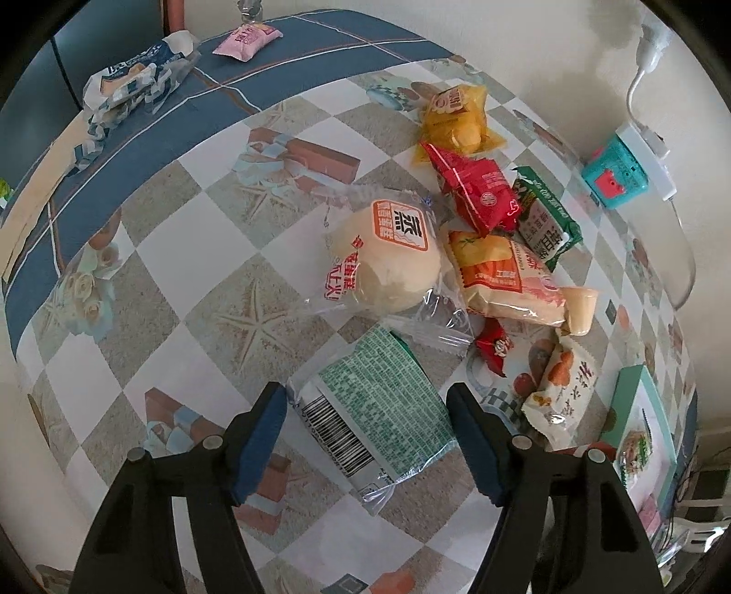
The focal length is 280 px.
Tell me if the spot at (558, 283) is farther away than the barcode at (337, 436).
yes

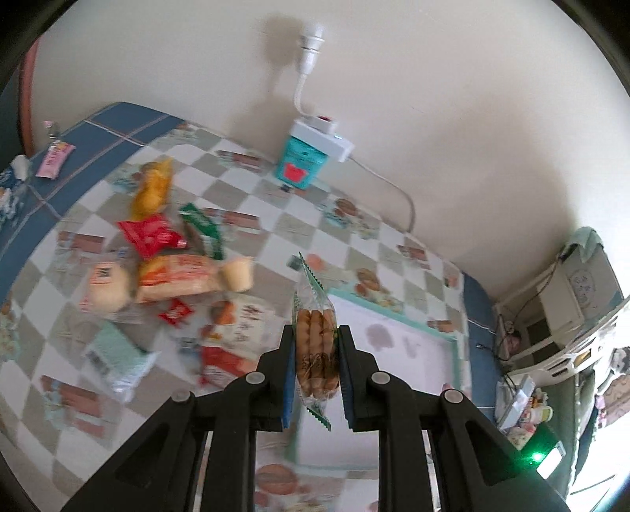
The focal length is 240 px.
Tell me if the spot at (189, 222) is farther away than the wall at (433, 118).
no

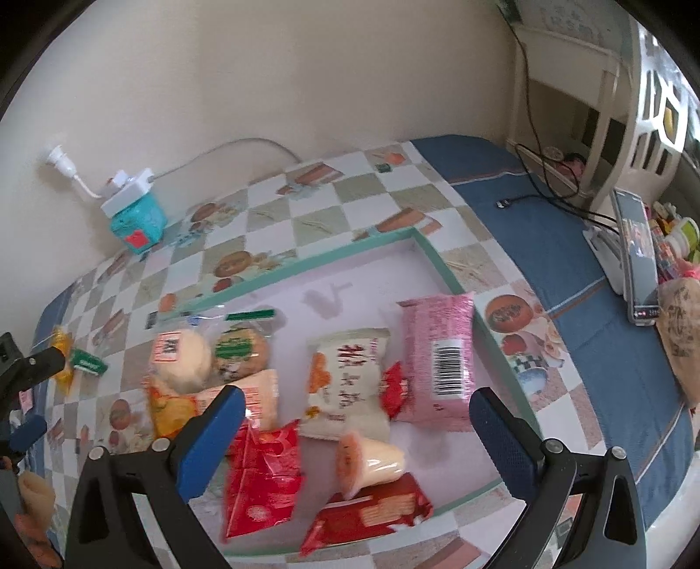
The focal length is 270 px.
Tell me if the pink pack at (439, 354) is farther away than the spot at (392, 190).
no

